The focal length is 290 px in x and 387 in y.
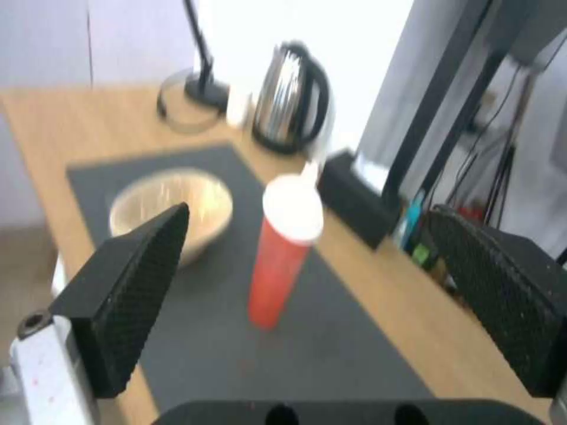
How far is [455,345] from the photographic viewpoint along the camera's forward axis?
624mm

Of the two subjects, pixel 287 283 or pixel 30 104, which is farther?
pixel 30 104

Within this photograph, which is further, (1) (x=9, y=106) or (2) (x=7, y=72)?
(2) (x=7, y=72)

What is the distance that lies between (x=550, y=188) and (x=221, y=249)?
107.30 inches

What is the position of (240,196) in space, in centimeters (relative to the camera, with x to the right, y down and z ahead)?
(-10.8, -2.6, 69.2)

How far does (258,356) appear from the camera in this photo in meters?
0.457

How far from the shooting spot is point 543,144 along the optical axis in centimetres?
218.1

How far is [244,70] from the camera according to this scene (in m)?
1.088

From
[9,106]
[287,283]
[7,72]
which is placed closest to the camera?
[287,283]

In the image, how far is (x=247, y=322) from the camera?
0.489m

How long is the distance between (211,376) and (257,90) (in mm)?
825

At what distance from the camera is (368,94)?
0.771 metres

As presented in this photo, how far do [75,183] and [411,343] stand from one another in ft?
2.341

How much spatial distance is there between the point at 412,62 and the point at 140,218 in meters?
0.721

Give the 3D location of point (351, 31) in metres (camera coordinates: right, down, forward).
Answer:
(0.180, -0.364, 0.768)

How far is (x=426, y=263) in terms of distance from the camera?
117.6cm

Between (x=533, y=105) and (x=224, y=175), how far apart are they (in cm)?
256.8

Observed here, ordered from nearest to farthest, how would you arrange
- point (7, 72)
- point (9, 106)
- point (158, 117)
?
point (9, 106) → point (158, 117) → point (7, 72)

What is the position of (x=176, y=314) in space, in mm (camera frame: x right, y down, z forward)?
(-173, 124, 454)

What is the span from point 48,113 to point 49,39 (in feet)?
2.008

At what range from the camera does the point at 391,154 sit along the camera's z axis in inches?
37.66

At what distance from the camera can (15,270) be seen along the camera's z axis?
1.253 m

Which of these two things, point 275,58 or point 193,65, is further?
point 193,65
